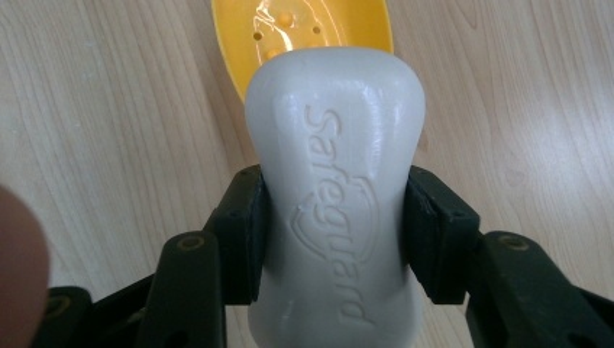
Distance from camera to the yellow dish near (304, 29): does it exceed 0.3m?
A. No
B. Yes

A

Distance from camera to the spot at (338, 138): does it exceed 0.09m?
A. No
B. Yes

A

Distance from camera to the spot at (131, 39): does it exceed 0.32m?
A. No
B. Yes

A

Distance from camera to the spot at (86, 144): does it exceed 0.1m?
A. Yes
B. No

A

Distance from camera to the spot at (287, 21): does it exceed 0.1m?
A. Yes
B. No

A

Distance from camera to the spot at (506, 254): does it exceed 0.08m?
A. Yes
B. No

B

